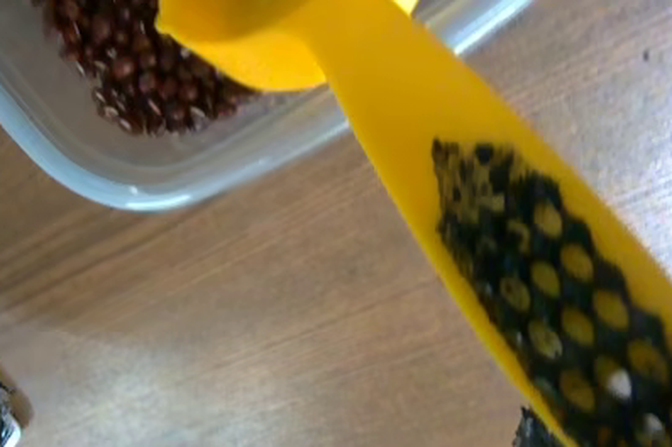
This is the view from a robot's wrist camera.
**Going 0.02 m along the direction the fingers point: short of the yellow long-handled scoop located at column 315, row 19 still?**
yes

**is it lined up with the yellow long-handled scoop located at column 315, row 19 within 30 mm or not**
no

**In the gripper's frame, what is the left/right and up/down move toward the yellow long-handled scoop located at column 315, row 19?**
0.008 m right and 0.060 m up

